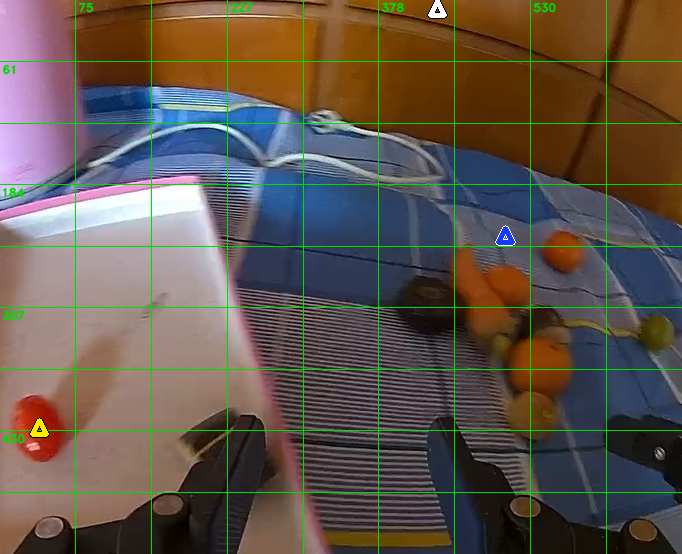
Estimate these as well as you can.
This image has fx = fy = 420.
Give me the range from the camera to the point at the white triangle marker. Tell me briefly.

16.6 in or so.

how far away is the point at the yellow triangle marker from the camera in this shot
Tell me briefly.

The camera is 5.4 in from the point at the yellow triangle marker.

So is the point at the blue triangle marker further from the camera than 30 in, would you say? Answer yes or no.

no

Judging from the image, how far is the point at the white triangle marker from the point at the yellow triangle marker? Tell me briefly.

They're about 21.5 in apart.

